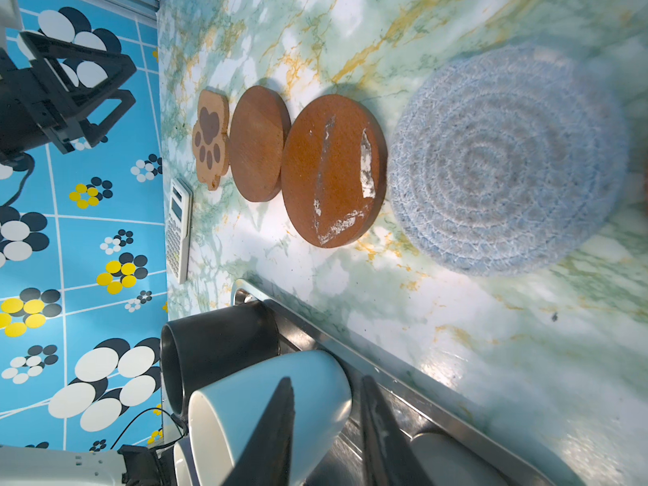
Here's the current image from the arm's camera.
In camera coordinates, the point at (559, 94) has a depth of 112 millimetres.
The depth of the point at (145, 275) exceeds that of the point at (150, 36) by 97 millimetres.
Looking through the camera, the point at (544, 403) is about 134 millimetres away.
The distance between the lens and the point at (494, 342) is 147 millimetres.
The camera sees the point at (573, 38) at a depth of 112 millimetres.
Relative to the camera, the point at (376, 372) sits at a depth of 194 millimetres.
